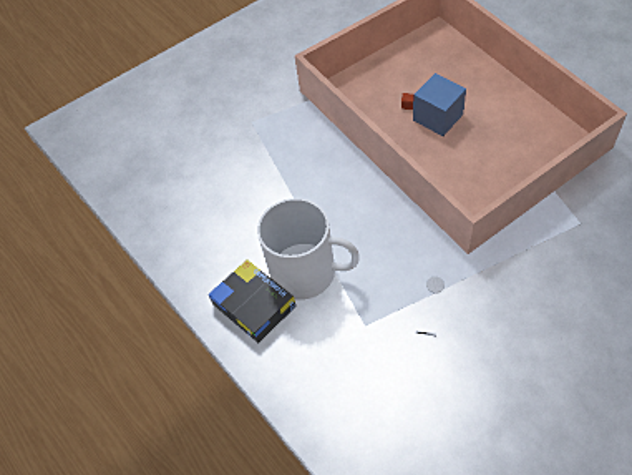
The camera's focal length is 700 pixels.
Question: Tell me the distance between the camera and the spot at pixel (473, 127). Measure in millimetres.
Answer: 1055

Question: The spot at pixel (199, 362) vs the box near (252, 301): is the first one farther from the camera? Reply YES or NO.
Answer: YES

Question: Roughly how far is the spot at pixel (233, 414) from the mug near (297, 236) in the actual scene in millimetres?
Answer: 891

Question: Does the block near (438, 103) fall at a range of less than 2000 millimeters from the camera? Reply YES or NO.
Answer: YES

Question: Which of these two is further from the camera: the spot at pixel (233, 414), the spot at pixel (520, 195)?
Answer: spot at pixel (233, 414)

